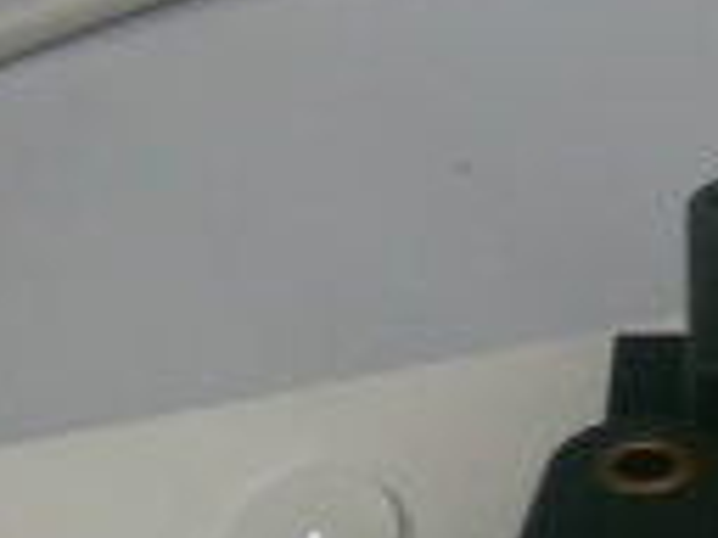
Kindly provide the distance between the point at (98,36) and the point at (187,193). I need it in cm. A rough figure will do.
4 centimetres.
How much distance separates the camera from the point at (36,400)? I need it in cm. A rough figure will do.
16 centimetres.
What distance separates the point at (199,355) from the camera? I need it in cm. A rough figure will do.
16 centimetres.
how far away is the point at (288,411) from the camera in this shot
I need it in cm. A rough figure will do.
12 centimetres.
Please tell me the depth of the point at (187,193) as seen from the camera. I need it in cm. A rough figure will do.
18 centimetres.
In this image, which is closer: the point at (98,36) or the point at (513,159)?
The point at (513,159).
depth of the point at (328,64)
I need it in cm. A rough figure will do.
19 centimetres.
I need the actual distance from the point at (513,159) to the point at (199,355), not the on-screen one. I need it in cm. A rough figure will do.
5 centimetres.
